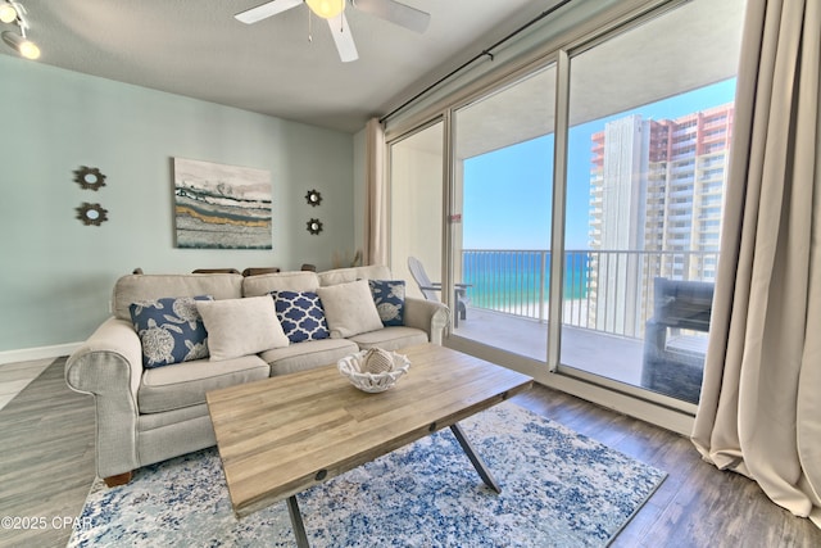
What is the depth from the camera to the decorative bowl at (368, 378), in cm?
125.1
